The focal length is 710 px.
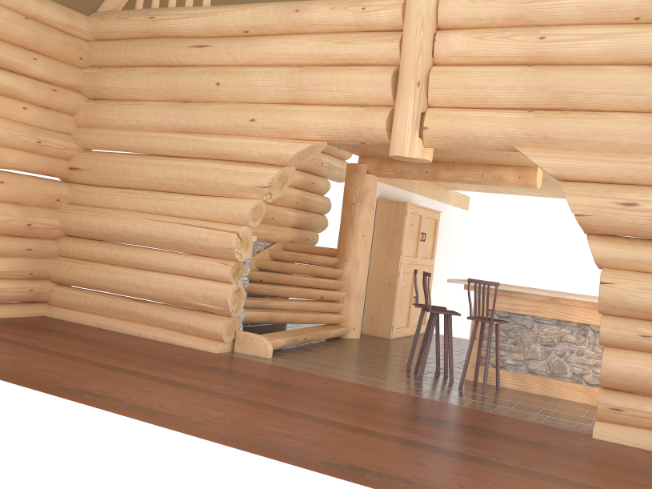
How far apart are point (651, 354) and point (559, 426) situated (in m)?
1.15

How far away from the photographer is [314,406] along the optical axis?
22.1 feet

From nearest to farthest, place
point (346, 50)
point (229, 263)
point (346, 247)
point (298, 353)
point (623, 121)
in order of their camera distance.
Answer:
1. point (623, 121)
2. point (346, 50)
3. point (229, 263)
4. point (298, 353)
5. point (346, 247)

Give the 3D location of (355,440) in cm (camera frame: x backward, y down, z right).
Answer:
(-572, 157, 24)

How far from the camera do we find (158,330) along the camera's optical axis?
9.40 m

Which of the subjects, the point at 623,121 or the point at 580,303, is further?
the point at 580,303

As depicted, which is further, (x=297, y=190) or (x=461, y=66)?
(x=297, y=190)

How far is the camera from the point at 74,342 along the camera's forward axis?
8.49 m

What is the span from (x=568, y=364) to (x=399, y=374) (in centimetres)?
207

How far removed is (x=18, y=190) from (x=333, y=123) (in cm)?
452

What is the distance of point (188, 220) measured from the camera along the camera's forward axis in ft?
30.7

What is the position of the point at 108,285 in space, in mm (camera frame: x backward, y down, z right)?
(-9851, 561, -2997)

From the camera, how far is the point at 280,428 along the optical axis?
5815 millimetres

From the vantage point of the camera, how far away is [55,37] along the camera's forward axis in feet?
32.2

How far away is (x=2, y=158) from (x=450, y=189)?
9528mm

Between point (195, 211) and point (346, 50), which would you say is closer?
point (346, 50)

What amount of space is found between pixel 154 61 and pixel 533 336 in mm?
6272

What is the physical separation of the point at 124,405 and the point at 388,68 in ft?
15.3

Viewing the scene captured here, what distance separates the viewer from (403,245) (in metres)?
12.4

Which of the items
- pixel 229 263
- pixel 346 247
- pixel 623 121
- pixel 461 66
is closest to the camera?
pixel 623 121

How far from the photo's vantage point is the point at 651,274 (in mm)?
6784

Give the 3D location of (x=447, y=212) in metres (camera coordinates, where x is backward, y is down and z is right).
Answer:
(-16.15, -0.73, 2.78)

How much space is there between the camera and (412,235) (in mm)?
12795
